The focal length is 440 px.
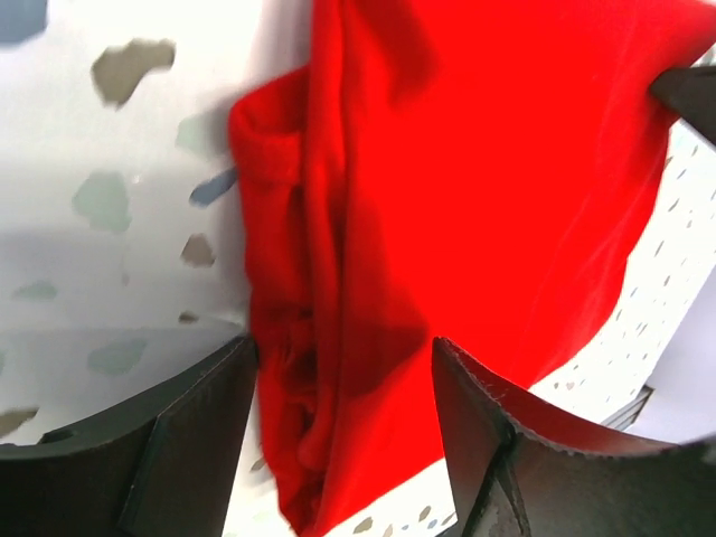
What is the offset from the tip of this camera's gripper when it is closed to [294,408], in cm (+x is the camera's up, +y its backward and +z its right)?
(-2.6, -1.3, -1.8)

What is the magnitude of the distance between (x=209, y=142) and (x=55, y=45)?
36 mm

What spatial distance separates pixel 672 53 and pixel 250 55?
0.705 feet

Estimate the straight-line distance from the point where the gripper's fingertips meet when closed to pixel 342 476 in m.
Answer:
0.054

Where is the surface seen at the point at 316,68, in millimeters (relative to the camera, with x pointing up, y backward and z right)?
(52, -110, -13)

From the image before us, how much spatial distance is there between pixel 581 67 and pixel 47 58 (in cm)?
17.5

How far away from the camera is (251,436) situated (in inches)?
6.80

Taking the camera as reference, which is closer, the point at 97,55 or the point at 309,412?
the point at 97,55

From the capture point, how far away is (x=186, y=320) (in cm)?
13.1

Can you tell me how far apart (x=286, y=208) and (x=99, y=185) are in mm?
46

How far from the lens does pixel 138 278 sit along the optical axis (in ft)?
0.381

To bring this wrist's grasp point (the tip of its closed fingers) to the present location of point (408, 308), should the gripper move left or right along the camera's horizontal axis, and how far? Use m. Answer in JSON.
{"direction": "right", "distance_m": 0.023}

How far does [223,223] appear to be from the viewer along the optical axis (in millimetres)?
124

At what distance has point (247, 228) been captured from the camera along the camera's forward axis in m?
0.126

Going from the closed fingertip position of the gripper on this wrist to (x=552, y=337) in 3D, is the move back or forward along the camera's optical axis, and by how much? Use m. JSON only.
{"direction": "forward", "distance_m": 0.108}

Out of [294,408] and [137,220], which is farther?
[294,408]

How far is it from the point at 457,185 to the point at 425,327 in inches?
2.06

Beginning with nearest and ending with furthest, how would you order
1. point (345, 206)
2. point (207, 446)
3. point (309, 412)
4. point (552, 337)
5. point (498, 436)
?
point (498, 436) → point (207, 446) → point (345, 206) → point (309, 412) → point (552, 337)

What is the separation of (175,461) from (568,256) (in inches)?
8.32

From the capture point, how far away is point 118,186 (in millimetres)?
103

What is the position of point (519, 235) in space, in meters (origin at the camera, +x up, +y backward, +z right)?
(0.016, -0.186, 0.066)

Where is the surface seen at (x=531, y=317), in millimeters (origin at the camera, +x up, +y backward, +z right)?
(-23, -224, 86)

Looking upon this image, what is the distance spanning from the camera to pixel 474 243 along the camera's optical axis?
0.168 m

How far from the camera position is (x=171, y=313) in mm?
127

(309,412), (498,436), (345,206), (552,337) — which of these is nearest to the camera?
(498,436)

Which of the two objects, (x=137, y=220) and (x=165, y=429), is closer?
(x=165, y=429)

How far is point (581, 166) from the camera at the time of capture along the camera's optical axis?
197 mm
